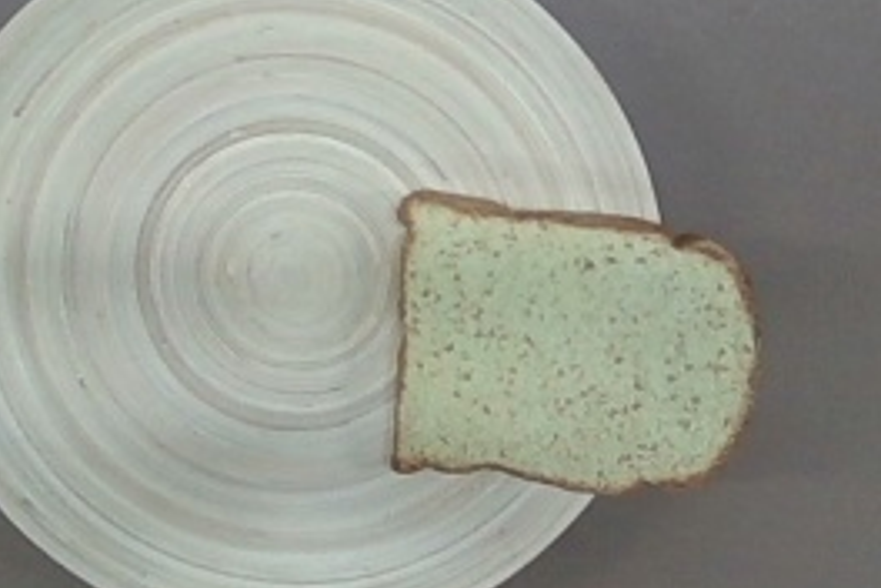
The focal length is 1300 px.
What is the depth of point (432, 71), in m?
0.51
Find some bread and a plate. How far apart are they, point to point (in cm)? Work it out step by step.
Bread: pixel (582, 355), depth ≈ 50.5 cm
Plate: pixel (175, 162), depth ≈ 52.7 cm
Difference in the image plane ≈ 18.0 cm
Depth difference = 52.7 - 50.5 = 2.2 cm
Total distance = √(difference in the image plane² + depth difference²) = √(18.0² + 2.2²) = 18.1 cm
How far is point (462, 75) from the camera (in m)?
0.51
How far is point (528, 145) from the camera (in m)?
0.51
